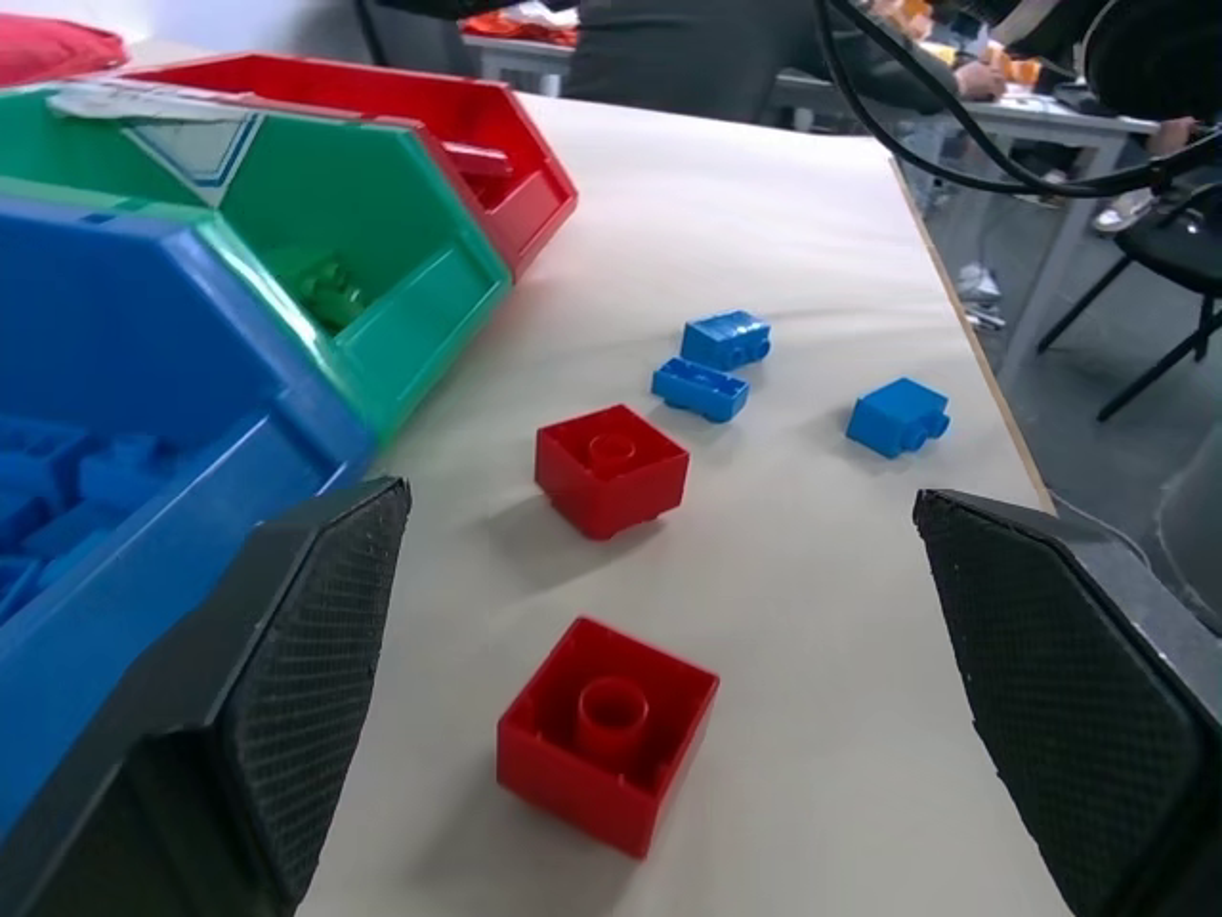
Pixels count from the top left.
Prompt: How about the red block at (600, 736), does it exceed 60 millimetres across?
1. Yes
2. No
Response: 2

